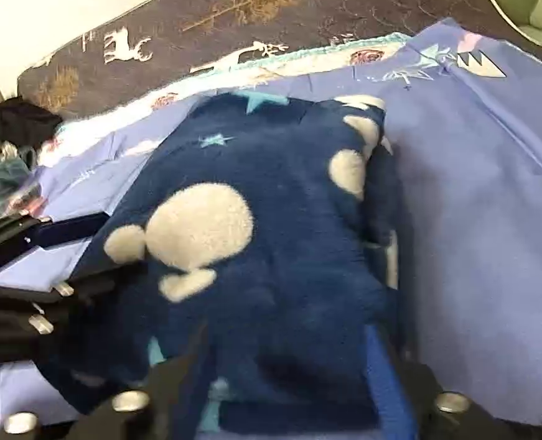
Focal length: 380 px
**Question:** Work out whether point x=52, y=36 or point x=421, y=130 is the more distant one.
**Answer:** point x=52, y=36

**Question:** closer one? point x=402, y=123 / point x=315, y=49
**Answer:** point x=402, y=123

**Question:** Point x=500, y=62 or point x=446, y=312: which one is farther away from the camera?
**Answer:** point x=500, y=62

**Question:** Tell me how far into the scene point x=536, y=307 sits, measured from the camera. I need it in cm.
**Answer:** 17.4

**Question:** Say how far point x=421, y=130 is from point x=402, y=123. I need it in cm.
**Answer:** 2.8

